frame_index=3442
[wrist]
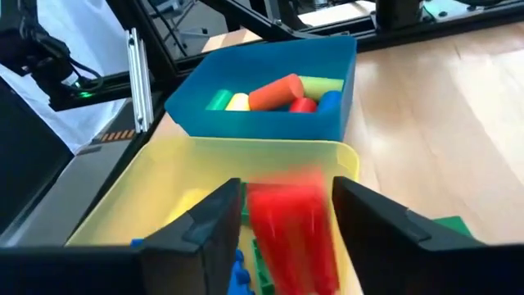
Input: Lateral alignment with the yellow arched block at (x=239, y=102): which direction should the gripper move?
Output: Left.
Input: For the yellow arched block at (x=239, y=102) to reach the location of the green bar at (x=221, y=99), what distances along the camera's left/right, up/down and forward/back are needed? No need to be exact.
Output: Left 2cm, up 1cm and forward 1cm.
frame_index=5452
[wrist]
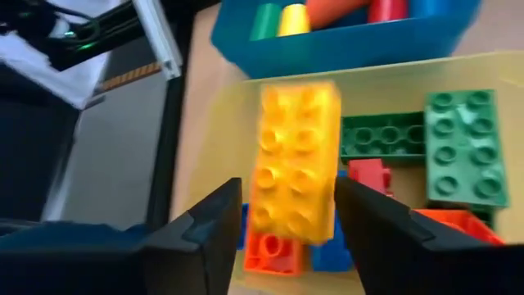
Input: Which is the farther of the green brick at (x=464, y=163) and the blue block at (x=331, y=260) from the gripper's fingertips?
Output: The green brick.
